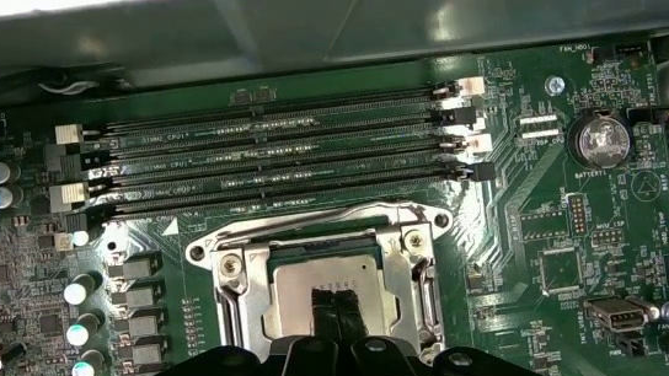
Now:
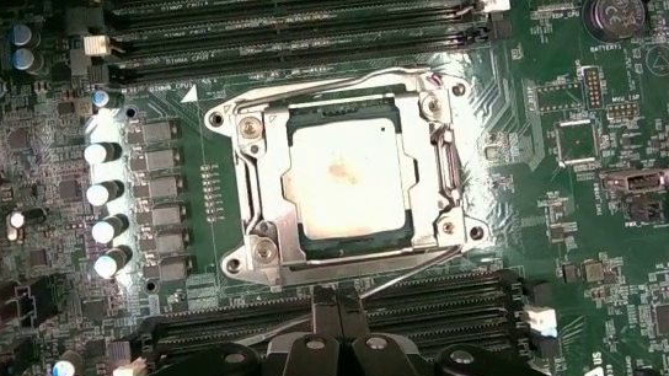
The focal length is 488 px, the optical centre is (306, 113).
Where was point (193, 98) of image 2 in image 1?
[174, 231]
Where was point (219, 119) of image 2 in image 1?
[200, 252]
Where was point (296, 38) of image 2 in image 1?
[278, 170]
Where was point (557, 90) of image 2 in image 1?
[541, 218]
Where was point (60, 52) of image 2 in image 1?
[40, 185]
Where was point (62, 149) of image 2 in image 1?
[42, 282]
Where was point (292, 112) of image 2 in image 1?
[272, 249]
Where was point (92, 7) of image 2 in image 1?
[70, 154]
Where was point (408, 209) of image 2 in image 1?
hidden
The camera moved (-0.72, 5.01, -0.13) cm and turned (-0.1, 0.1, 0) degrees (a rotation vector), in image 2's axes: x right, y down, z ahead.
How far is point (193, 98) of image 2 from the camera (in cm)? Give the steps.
In image 1: (174, 231)
Lens distortion: small
With the camera's turn undone = (174, 231) rotated by (0.1, -0.1, 0) degrees = (173, 230)
Parallax in y = 230 - 98 = 132 px
Pixels from centre = 230 - 113 = 117 px
Depth = (focal length * move down - pixels from centre * move ahead) / parallax = (488 * 5.01 - 117 * (-0.13)) / 132 = (2444.88 - (-15.21)) / 132 = 2460.09 / 132 = 18.6 cm
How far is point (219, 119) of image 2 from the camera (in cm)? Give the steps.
In image 1: (200, 252)
Lens distortion: small
With the camera's turn undone = (200, 252) rotated by (0.1, -0.1, 0) degrees = (199, 251)
Parallax in y = 251 - 119 = 132 px
Pixels from centre = 251 - 113 = 138 px
Depth = (focal length * move down - pixels from centre * move ahead) / parallax = (488 * 5.01 - 138 * (-0.13)) / 132 = (2444.88 - (-17.94)) / 132 = 2462.82 / 132 = 18.7 cm
